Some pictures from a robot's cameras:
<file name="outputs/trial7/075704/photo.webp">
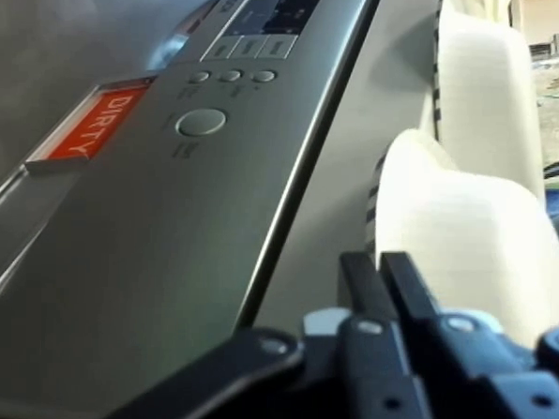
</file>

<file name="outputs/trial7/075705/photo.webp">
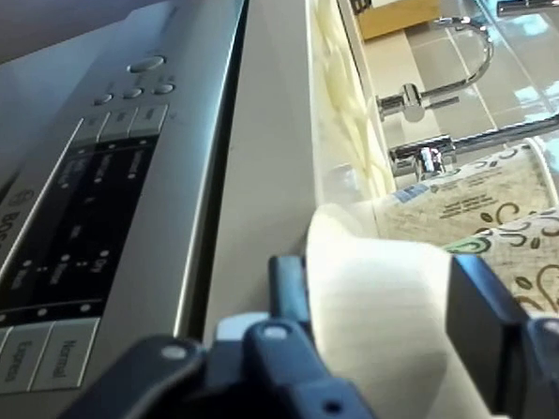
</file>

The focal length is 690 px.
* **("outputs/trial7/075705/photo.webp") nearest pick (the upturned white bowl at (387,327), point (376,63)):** The upturned white bowl at (387,327)
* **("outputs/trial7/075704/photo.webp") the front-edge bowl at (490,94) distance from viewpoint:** 296 millimeters
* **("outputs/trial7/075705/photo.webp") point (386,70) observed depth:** 1618 millimeters
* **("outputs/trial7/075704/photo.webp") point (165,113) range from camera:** 313 millimeters
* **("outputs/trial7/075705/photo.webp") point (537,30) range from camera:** 1522 millimeters
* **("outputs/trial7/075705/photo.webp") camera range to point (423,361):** 179 millimeters
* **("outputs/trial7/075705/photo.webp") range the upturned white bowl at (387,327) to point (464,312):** 30 millimeters
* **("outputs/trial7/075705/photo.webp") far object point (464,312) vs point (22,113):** Point (22,113)
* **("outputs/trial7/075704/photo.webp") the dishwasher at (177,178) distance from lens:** 269 millimeters
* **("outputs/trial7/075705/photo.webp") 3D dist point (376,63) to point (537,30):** 366 millimeters
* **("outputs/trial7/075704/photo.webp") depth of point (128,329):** 209 millimeters
